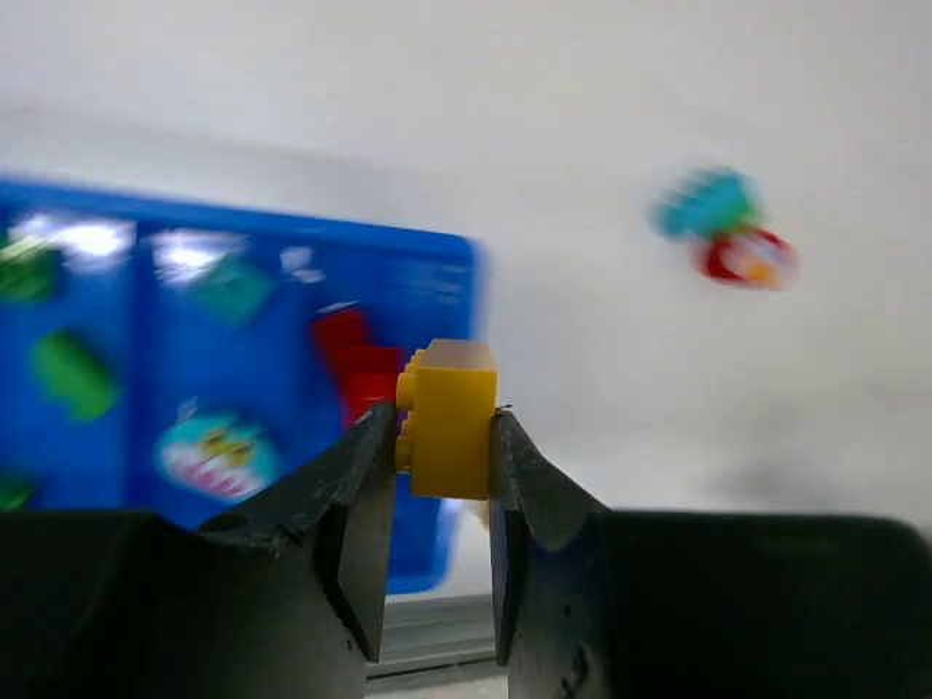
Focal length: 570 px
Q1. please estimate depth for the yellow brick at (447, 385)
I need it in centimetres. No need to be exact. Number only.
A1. 13

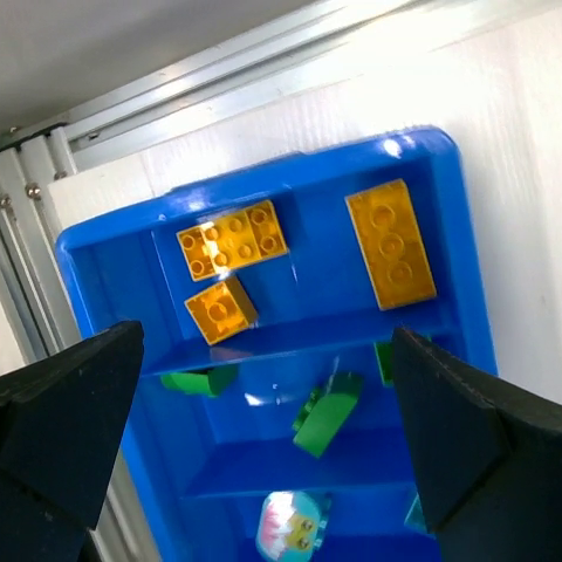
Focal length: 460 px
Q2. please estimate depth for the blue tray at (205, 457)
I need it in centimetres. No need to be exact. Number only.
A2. 32

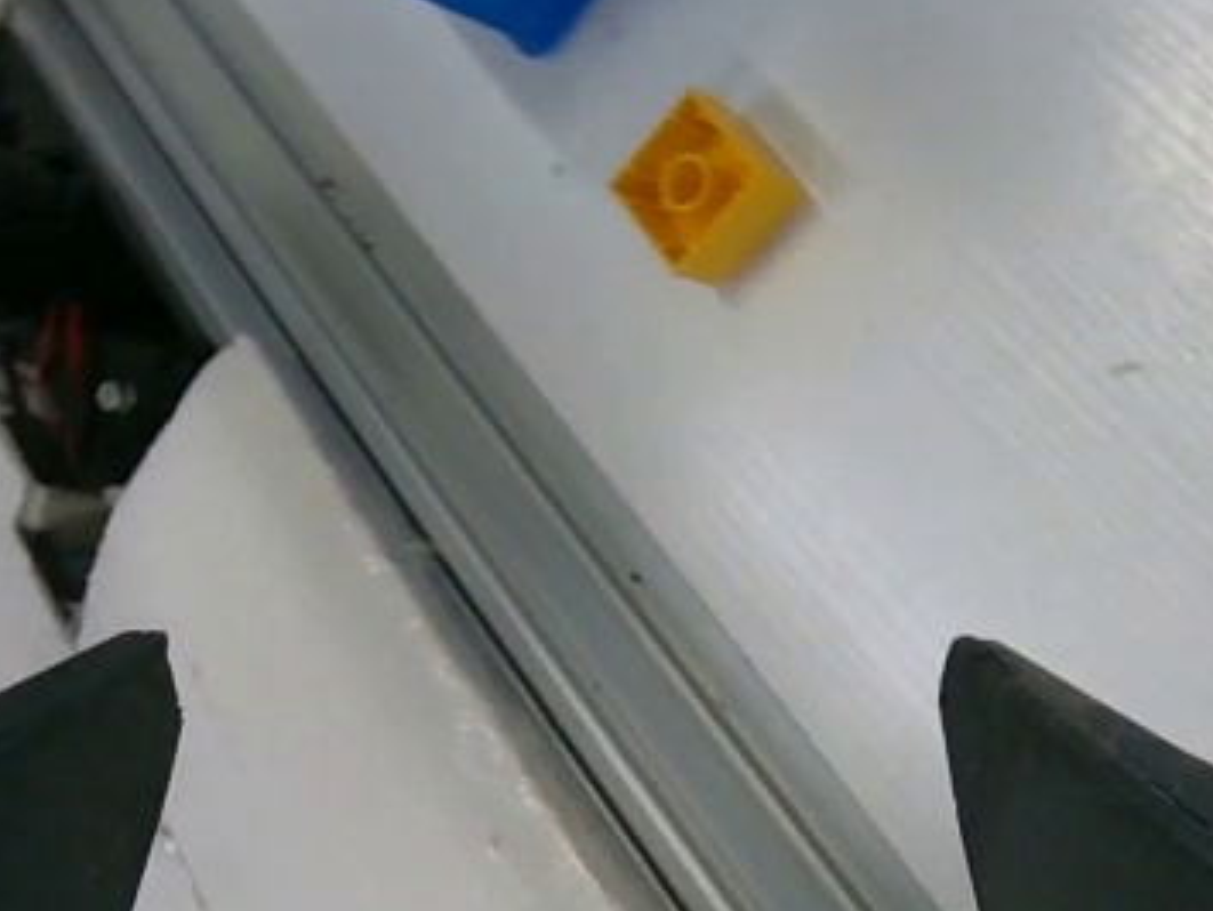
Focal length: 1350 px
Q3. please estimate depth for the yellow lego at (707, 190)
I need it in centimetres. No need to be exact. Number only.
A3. 31

